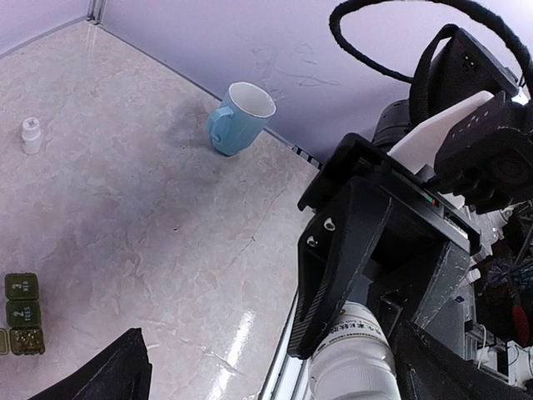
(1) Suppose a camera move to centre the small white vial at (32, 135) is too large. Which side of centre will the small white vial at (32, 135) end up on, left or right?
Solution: right
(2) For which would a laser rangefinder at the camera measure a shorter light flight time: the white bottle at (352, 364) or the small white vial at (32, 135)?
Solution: the white bottle
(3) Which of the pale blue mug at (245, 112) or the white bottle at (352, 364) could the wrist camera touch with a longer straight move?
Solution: the pale blue mug
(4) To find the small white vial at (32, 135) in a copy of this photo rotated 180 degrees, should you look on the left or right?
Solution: right
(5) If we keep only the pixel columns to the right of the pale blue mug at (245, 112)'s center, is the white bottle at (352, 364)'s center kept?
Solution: yes
